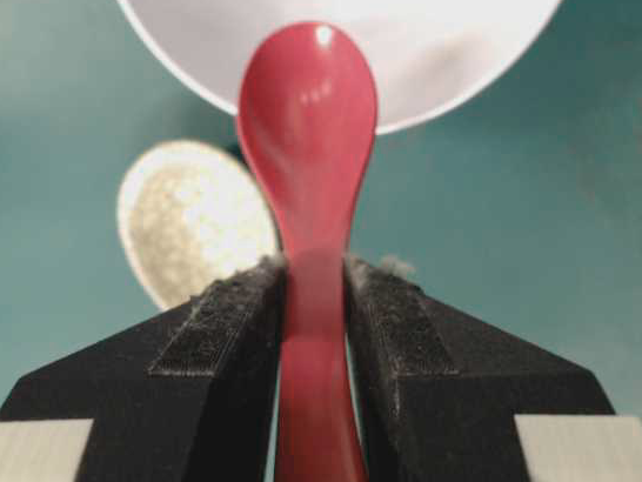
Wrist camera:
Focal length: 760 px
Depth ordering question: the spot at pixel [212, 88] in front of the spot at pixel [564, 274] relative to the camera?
yep
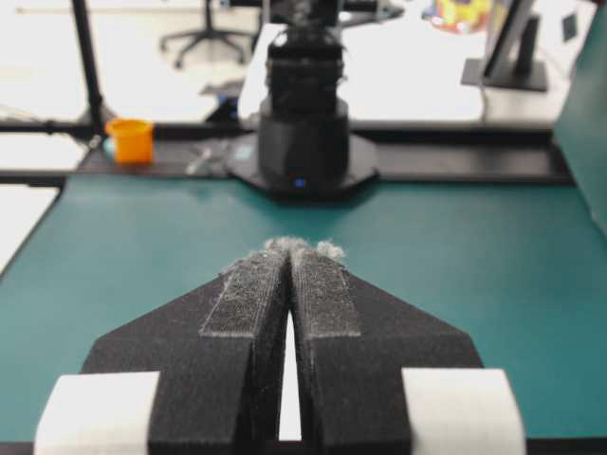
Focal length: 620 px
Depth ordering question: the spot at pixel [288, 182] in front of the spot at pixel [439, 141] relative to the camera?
yep
